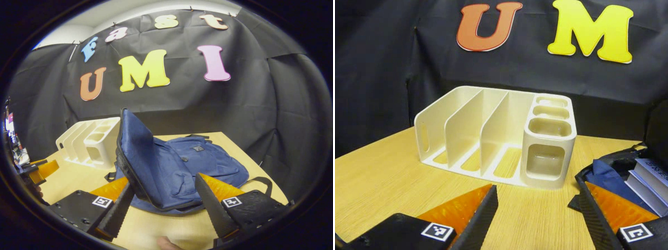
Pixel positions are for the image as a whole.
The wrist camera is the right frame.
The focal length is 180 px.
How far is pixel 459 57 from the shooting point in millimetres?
732

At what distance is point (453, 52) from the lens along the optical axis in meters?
0.734

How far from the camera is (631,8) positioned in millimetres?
420

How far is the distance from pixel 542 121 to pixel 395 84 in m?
0.791

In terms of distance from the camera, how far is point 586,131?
2.125 feet

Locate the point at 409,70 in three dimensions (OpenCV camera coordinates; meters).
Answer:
(-0.504, -0.306, 0.804)

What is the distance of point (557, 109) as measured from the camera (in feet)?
1.293

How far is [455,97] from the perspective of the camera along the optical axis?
51.7cm

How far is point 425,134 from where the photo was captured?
41.3cm

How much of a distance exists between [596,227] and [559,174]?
0.834 feet

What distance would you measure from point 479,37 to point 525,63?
0.256 meters

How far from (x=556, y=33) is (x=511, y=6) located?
10.11 inches

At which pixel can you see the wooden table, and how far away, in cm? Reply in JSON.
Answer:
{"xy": [533, 245], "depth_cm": 19.3}

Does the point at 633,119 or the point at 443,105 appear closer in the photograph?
the point at 443,105

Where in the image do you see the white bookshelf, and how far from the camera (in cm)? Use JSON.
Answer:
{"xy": [494, 134], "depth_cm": 43.7}

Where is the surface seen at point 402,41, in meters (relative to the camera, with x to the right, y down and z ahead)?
(-0.546, -0.460, 0.715)

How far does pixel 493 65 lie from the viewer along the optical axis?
697mm

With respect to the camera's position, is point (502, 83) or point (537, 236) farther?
point (502, 83)

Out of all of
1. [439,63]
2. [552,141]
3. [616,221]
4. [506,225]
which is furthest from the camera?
[439,63]
